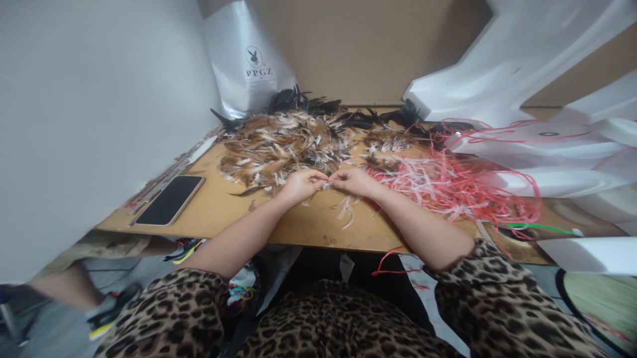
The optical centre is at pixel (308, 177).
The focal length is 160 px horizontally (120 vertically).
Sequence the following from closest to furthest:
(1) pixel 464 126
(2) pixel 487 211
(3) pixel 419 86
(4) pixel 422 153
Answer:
(2) pixel 487 211, (4) pixel 422 153, (1) pixel 464 126, (3) pixel 419 86

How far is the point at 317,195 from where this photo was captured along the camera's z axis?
1.207 feet

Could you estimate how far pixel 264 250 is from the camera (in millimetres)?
788

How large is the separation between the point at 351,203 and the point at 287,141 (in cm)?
24.8

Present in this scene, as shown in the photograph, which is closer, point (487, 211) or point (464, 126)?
point (487, 211)

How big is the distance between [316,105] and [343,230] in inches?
23.55

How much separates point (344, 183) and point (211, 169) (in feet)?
1.191

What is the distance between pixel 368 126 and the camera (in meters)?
0.569

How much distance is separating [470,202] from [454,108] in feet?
1.654

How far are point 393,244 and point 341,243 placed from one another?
0.093 meters

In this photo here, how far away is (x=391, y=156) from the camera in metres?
0.427

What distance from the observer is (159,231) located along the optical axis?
0.316 metres

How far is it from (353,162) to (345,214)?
0.202 m

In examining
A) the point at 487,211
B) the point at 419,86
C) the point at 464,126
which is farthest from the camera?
the point at 419,86

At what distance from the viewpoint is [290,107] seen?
54.1 cm

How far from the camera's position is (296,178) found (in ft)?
1.017

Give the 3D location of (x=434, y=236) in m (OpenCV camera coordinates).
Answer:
(0.185, 0.115, 0.230)

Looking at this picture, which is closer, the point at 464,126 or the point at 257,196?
the point at 257,196

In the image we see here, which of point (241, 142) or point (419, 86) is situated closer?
point (241, 142)

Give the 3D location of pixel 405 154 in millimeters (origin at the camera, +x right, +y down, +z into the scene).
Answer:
(282, -87, 459)

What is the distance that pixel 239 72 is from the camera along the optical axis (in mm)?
465

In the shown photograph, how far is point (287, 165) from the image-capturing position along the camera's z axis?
1.240ft

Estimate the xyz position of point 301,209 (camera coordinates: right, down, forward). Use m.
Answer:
(-0.016, 0.093, 0.342)
